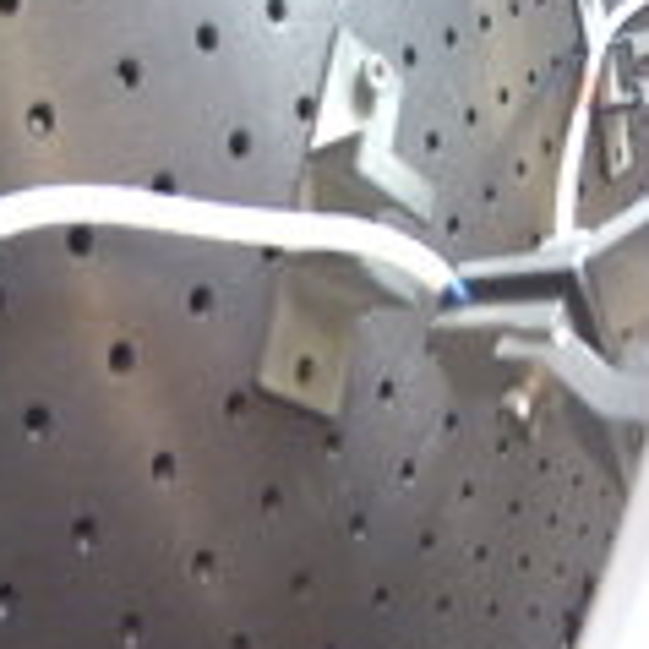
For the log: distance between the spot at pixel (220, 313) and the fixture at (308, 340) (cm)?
2.7 centimetres
